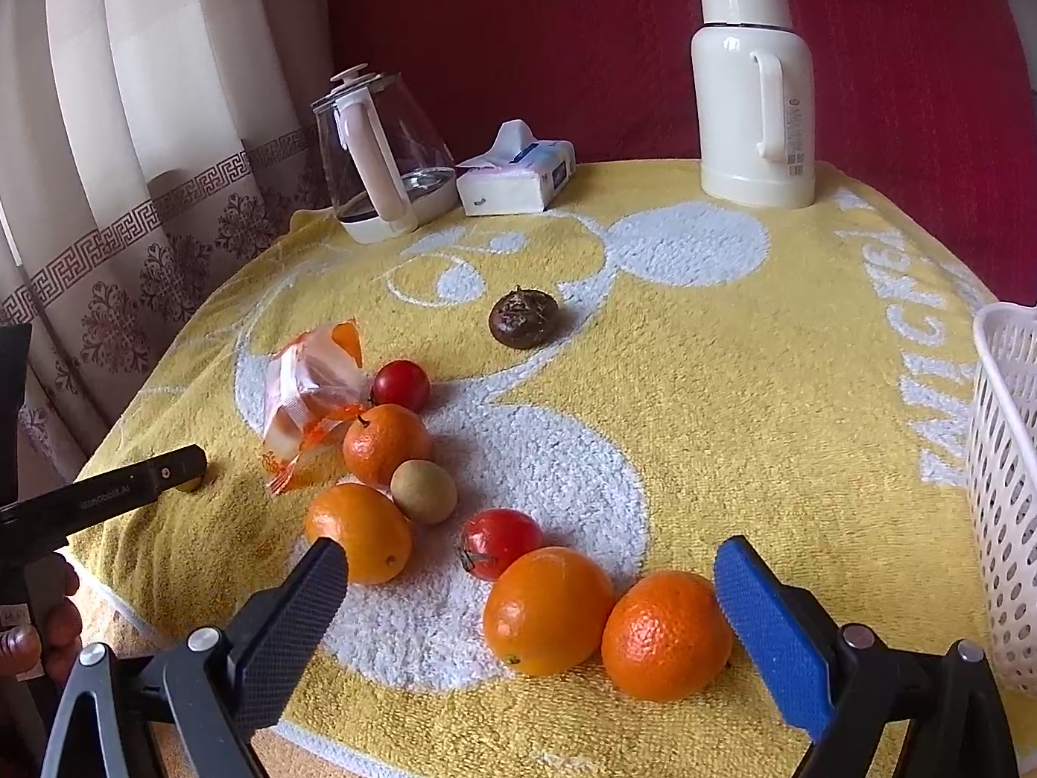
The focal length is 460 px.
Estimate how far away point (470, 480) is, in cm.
20.1
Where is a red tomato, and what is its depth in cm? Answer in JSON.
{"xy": [496, 536], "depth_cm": 15.3}
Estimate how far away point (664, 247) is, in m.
0.317
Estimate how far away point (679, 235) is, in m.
0.323
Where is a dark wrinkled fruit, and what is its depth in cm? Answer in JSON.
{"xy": [521, 317], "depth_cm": 25.5}
